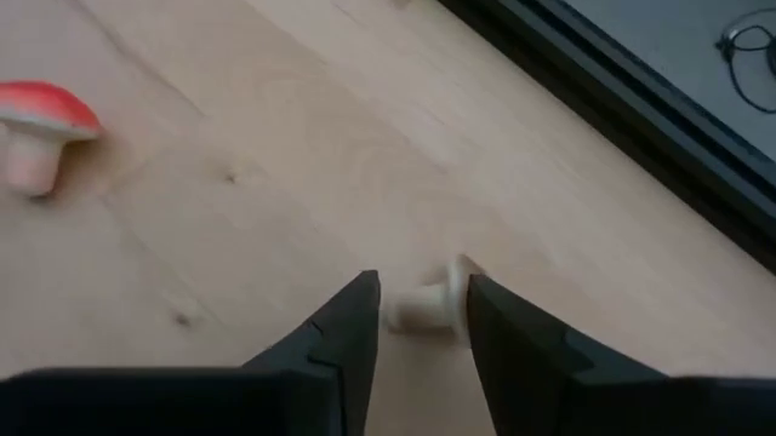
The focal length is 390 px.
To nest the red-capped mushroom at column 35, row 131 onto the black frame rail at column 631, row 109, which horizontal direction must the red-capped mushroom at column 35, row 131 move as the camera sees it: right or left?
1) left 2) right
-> 2)
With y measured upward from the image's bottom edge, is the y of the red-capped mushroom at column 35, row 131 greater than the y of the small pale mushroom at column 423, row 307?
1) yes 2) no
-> 1)
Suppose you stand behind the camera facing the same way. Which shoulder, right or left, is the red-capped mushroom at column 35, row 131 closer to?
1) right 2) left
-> 2)
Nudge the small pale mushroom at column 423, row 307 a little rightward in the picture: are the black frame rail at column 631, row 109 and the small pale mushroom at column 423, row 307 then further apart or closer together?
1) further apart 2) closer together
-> 2)
